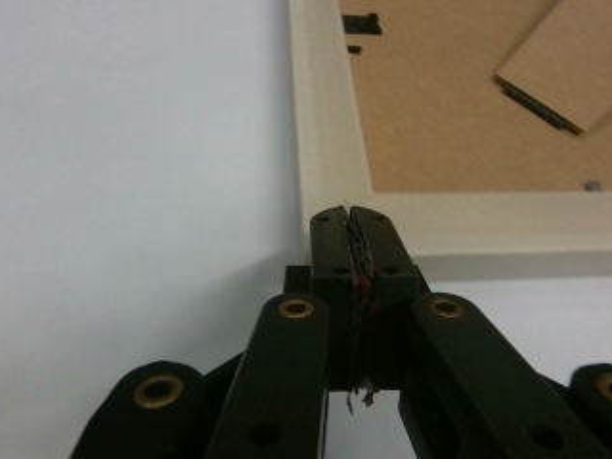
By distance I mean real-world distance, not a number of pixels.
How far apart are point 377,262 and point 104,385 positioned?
86mm

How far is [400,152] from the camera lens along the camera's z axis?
6.43 inches

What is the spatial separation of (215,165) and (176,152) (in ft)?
0.054

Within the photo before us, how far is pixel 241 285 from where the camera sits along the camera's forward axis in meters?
0.133

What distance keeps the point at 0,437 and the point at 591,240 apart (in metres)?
0.169

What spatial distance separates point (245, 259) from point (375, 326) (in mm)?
69

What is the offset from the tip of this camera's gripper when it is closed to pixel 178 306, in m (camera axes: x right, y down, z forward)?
(-0.049, 0.016, 0.015)

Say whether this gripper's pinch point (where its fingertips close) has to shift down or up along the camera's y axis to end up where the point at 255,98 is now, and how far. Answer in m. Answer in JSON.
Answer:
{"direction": "up", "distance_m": 0.064}

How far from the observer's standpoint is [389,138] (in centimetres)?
16.7

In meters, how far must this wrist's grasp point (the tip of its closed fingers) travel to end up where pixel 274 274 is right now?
0.031

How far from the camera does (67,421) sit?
0.110 m

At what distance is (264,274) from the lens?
136mm

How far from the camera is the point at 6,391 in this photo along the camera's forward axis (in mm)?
113

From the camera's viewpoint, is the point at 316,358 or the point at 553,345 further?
the point at 553,345

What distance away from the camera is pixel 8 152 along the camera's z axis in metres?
0.157

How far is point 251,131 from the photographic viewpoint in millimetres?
169

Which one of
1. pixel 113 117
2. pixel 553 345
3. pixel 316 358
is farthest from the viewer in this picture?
pixel 113 117

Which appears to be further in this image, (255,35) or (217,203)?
(255,35)

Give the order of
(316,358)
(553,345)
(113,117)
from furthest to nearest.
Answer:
1. (113,117)
2. (553,345)
3. (316,358)

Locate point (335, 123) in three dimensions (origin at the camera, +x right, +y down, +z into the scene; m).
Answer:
(0.010, -0.037, 0.147)

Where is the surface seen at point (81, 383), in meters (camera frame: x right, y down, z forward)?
(-0.063, 0.043, 0.115)

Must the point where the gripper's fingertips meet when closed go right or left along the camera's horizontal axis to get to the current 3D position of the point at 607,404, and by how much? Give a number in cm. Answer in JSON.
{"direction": "right", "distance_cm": 3.0}

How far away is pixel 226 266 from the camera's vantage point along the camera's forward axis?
13.6 centimetres

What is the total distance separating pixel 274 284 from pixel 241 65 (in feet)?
0.362

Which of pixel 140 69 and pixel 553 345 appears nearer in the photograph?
pixel 553 345

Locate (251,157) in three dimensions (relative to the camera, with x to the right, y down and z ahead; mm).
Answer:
(-21, -28, 162)

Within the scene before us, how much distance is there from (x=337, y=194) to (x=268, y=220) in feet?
0.105
